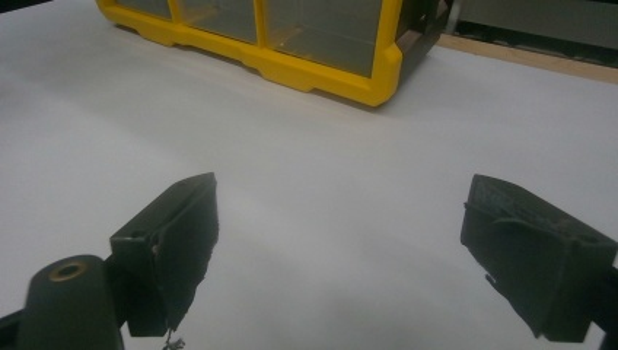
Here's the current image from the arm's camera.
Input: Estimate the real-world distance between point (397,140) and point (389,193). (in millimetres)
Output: 55
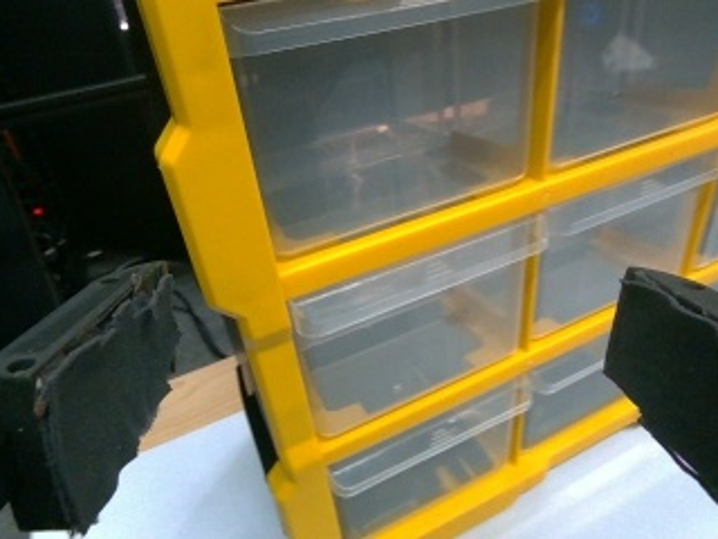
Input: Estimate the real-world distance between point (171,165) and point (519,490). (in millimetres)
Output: 285
